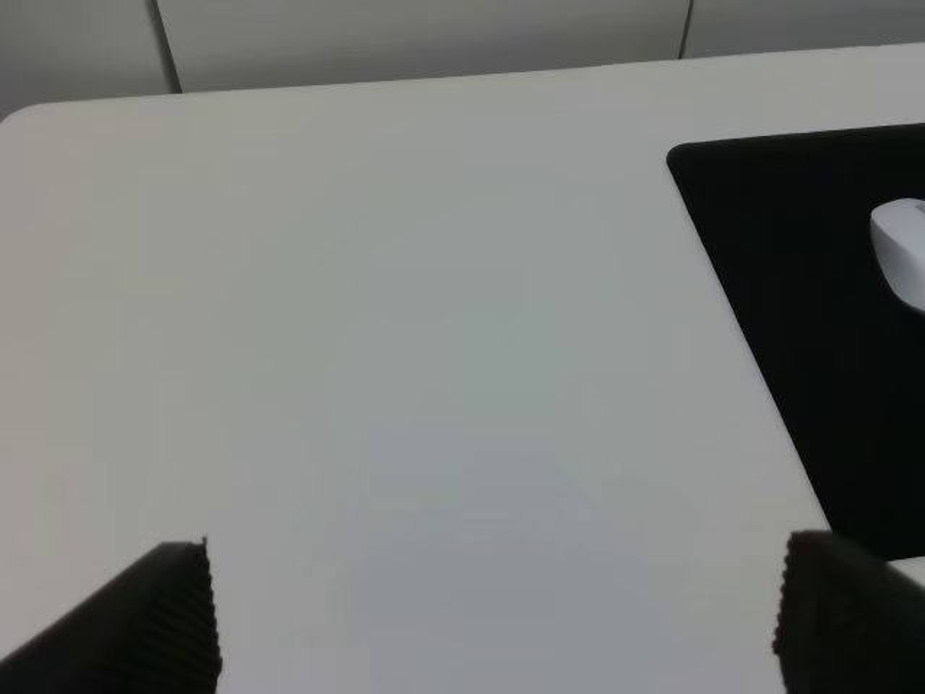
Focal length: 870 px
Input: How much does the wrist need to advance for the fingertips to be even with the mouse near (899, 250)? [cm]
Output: 35.7
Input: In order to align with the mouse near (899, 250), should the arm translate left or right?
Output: right
